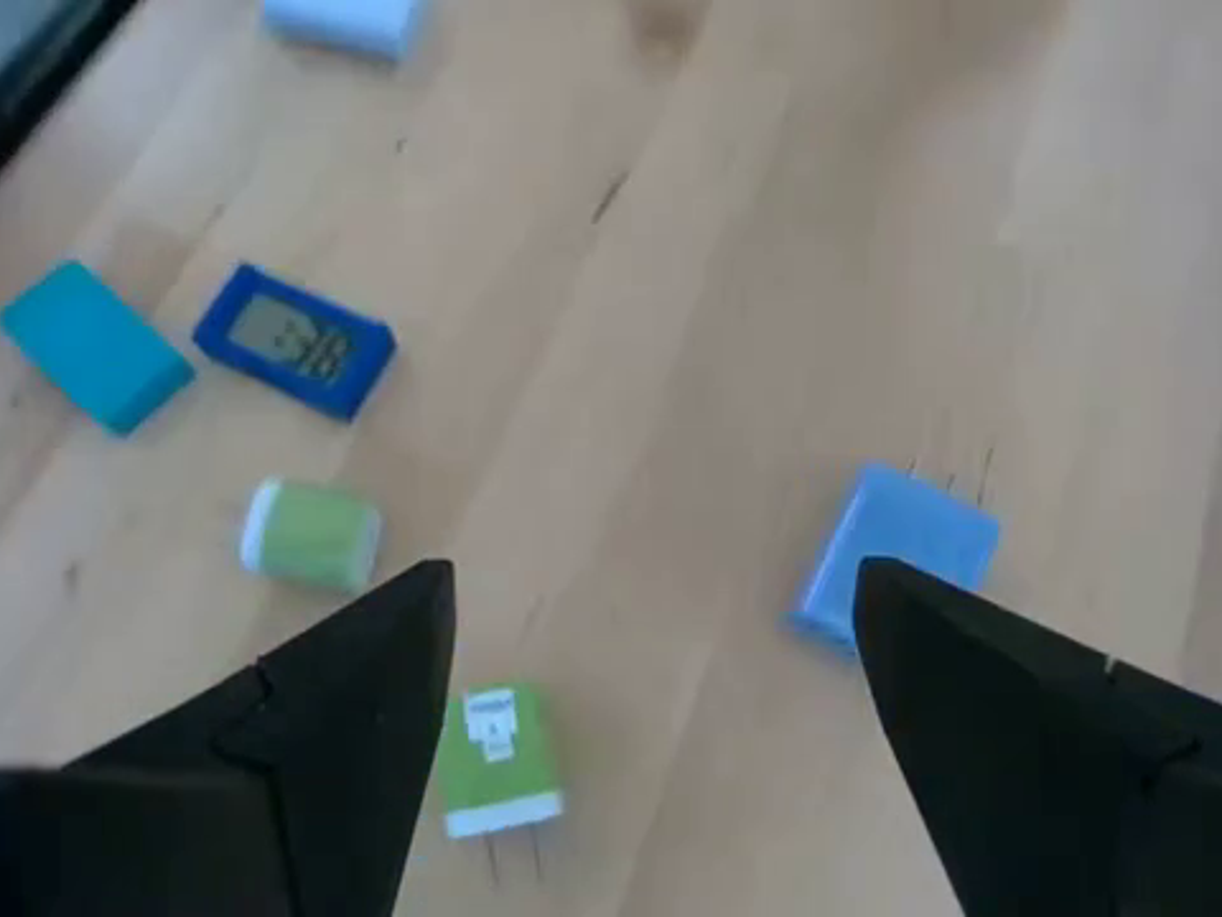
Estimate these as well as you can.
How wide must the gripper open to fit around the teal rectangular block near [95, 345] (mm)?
My estimate is 37mm.
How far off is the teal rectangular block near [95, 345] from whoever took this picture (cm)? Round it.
I'd estimate 29cm.
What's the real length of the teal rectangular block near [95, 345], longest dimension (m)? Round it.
Estimated 0.06m.
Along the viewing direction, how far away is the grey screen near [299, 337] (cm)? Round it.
The grey screen near [299, 337] sits about 29cm away.
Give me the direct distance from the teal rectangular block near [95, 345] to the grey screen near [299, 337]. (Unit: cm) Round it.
roughly 7cm
